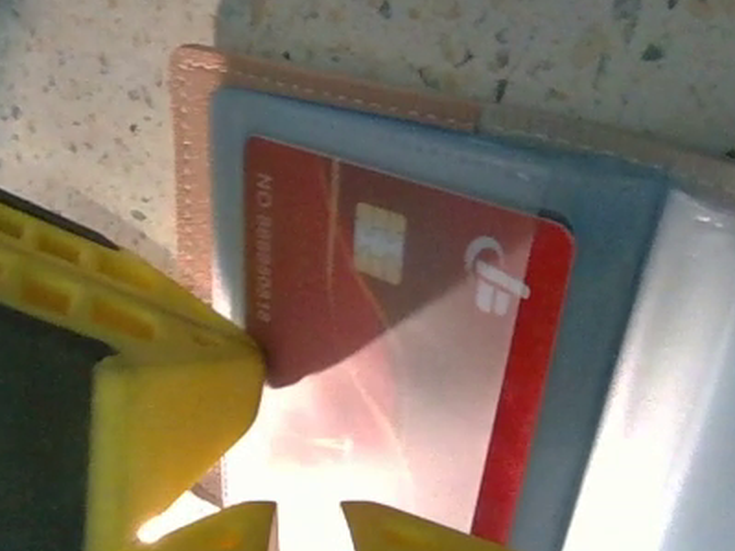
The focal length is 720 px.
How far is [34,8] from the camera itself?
15.1 centimetres

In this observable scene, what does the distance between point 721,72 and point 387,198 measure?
43 millimetres

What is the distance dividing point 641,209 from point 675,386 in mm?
22

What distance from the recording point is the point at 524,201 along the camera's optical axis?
9.3 centimetres

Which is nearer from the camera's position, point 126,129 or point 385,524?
point 385,524

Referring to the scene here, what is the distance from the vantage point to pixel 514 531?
0.361ft

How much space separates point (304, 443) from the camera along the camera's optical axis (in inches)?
5.25

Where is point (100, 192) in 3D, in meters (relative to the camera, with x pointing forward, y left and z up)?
(0.161, 0.062, 0.019)

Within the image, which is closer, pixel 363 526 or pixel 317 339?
pixel 363 526

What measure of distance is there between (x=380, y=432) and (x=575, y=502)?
1.27 inches

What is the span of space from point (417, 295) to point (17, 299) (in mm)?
56

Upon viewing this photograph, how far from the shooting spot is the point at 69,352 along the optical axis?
3.51 inches

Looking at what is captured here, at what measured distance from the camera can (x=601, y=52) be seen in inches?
3.52

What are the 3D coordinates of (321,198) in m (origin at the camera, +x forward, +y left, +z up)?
(0.111, 0.007, 0.012)

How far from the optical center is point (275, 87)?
12.0cm

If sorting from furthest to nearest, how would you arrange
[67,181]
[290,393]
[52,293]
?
[67,181], [290,393], [52,293]

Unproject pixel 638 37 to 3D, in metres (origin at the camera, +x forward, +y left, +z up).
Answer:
(0.087, -0.031, 0.028)

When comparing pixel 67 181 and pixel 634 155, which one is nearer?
pixel 634 155

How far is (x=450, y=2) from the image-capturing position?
98 millimetres

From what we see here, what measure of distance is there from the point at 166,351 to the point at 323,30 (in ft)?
0.18

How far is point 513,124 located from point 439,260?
21 millimetres

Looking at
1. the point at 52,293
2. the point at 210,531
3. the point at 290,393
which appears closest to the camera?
the point at 210,531

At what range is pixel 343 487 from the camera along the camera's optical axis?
131 mm
